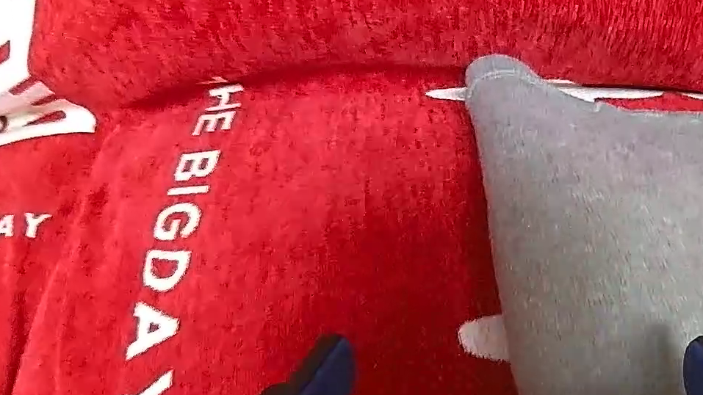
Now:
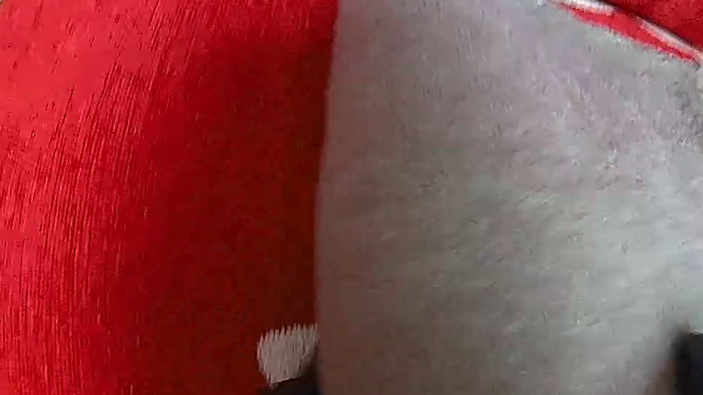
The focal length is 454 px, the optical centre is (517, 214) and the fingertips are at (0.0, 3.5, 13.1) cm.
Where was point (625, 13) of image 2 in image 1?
[671, 92]
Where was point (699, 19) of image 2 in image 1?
out of view
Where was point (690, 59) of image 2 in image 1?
out of view
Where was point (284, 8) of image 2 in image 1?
[436, 147]
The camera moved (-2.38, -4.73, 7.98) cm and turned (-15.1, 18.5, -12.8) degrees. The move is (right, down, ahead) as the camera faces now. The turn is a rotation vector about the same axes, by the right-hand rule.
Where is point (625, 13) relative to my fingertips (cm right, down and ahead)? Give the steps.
Same point in image 1: (671, 92)
Lens distortion: too large to triangulate
Estimated depth ≈ 26.2 cm
Right of the camera ≈ 6.9 cm
Down from the camera ≈ -12.7 cm
From the fingertips = (right, down, depth) − fingertips = (6.9, -12.7, 26.2) − (0.0, 3.5, 13.1) = (6.9, -16.2, 13.1) cm
Between the fingers? no
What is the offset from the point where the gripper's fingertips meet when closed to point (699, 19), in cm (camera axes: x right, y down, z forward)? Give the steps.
Same point in image 1: out of view, so can't triangulate
Estimated depth ≈ 23.3 cm
Right of the camera ≈ 10.7 cm
Down from the camera ≈ -11.4 cm
From the fingertips = (right, down, depth) − fingertips = (10.7, -11.4, 23.3) − (0.0, 3.5, 13.1) = (10.7, -14.9, 10.2) cm
Between the fingers? no
